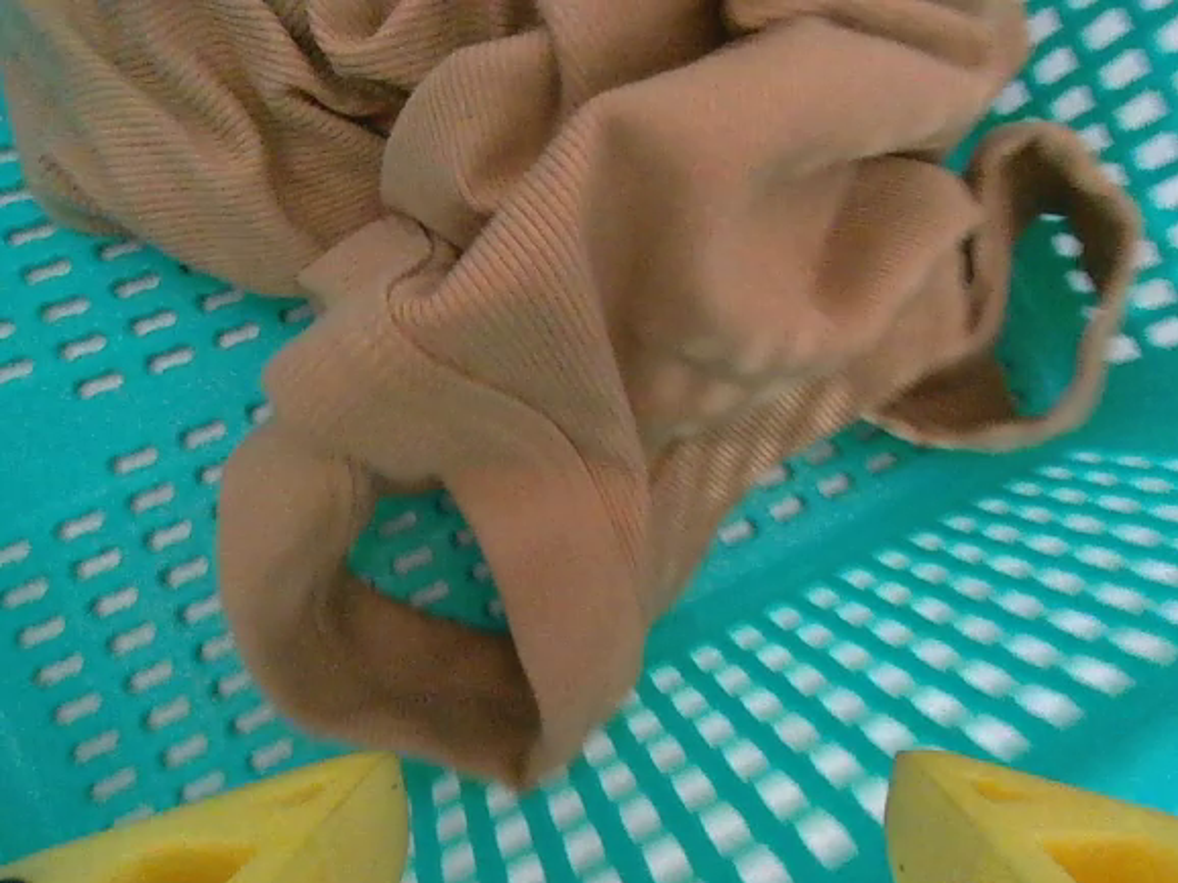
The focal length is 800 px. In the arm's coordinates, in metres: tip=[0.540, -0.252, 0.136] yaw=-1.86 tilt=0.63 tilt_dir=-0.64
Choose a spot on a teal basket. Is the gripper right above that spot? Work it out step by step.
Teal basket: at (1075, 610)
Going straight down, the gripper lands at: (568, 722)
Offset right in the image: about 0.092 m
Offset up in the image: about 0.019 m
Image right, in the arm's axes = (cos(yaw), sin(yaw)) = (cos(-1.86), sin(-1.86)) = (-0.285, -0.958)
Image up, in the arm's axes = (-sin(yaw), cos(yaw)) = (0.958, -0.285)
Move = offset right * image right + offset up * image up = 0.092 * (-0.285, -0.958) + 0.019 * (0.958, -0.285) = (-0.008, -0.094) m
New position = tip + move = (0.540, -0.252) + (-0.008, -0.094) = (0.532, -0.346) m
Length of the move = sqrt((-0.008)^2 + (-0.094)^2) = 0.094 m
Lined up (within 0.02 m)? 0.094 >= 0.02, so no
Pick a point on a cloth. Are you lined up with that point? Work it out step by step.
Cloth: at (614, 249)
Going straight down, the gripper lands at: (568, 722)
Offset right in the image: about 0.000 m
Offset up in the image: about 0.074 m
Image right, in the arm's axes = (cos(yaw), sin(yaw)) = (cos(-1.86), sin(-1.86)) = (-0.285, -0.958)
Image up, in the arm's axes = (-sin(yaw), cos(yaw)) = (0.958, -0.285)
Move = offset right * image right + offset up * image up = 0.000 * (-0.285, -0.958) + 0.074 * (0.958, -0.285) = (0.071, -0.021) m
New position = tip + move = (0.540, -0.252) + (0.071, -0.021) = (0.611, -0.273) m
Length of the move = sqrt(0.071^2 + (-0.021)^2) = 0.074 m
Lined up (within 0.02 m)? 0.074 >= 0.02, so no
